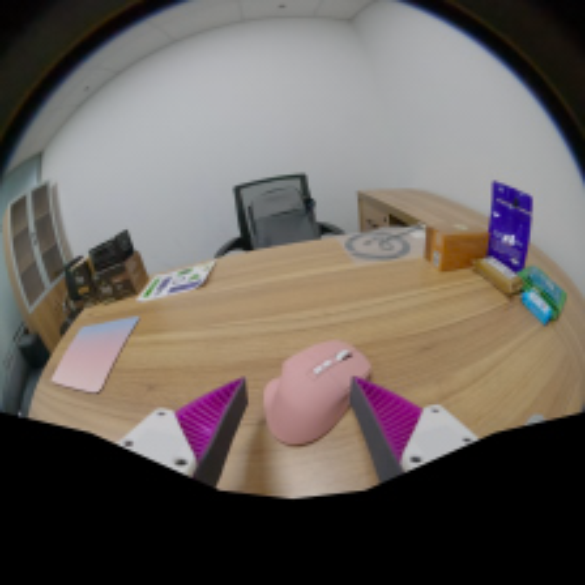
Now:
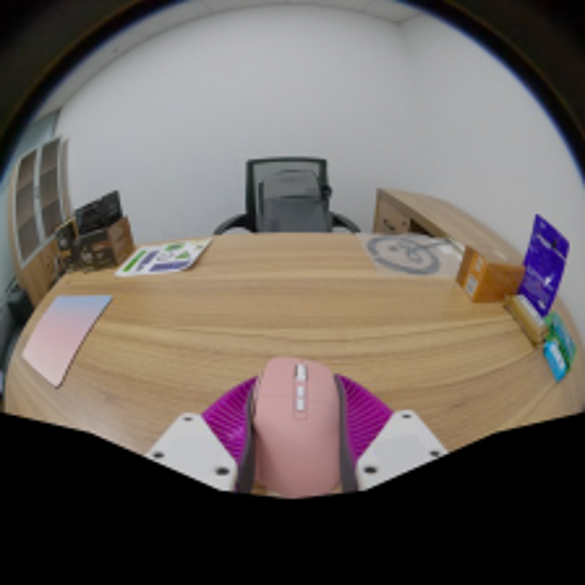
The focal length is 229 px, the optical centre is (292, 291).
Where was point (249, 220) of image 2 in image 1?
[244, 241]
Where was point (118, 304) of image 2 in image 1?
[146, 321]
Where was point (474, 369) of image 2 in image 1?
[441, 321]
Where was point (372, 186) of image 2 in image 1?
[352, 191]
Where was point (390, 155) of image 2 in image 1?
[365, 157]
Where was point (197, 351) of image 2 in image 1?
[219, 340]
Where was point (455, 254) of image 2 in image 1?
[426, 236]
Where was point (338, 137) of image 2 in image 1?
[313, 149]
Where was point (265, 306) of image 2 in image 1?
[266, 302]
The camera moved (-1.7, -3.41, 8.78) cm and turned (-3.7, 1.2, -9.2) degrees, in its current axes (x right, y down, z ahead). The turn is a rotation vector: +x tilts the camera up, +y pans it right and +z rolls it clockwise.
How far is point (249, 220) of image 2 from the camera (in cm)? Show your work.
In image 1: (244, 241)
Lens distortion: small
With the camera's turn undone = (244, 241) rotated by (3.7, -1.2, 9.2) degrees = (248, 217)
Disparity in y = 217 - 220 = -3 px, too small to triangulate
Depth ~ 112.7 cm
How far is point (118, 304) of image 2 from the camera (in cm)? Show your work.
In image 1: (146, 321)
Lens distortion: too large to triangulate
Depth ~ 29.6 cm
